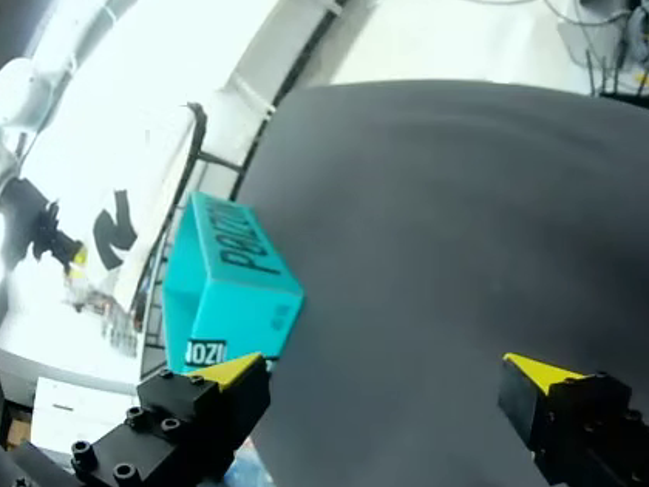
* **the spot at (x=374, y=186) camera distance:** 439 millimetres.
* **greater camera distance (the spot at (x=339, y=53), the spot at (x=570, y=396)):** The spot at (x=339, y=53).
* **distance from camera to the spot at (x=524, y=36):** 1041 millimetres.
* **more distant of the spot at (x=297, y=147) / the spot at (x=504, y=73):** The spot at (x=504, y=73).
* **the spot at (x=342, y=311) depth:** 432 millimetres.
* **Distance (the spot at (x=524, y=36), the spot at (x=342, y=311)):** 1460 millimetres.
